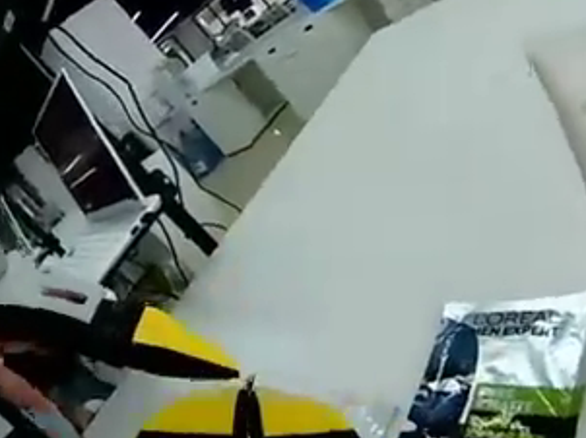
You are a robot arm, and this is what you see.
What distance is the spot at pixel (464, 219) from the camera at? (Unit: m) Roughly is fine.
approximately 0.35 metres
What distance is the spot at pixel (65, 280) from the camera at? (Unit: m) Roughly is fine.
approximately 0.18 metres
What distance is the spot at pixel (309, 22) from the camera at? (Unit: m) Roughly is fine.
approximately 2.51 metres
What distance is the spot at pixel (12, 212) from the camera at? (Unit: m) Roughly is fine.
approximately 1.25 metres
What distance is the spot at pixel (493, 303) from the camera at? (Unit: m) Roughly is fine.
approximately 0.26 metres
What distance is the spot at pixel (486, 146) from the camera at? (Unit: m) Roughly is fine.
approximately 0.40 metres
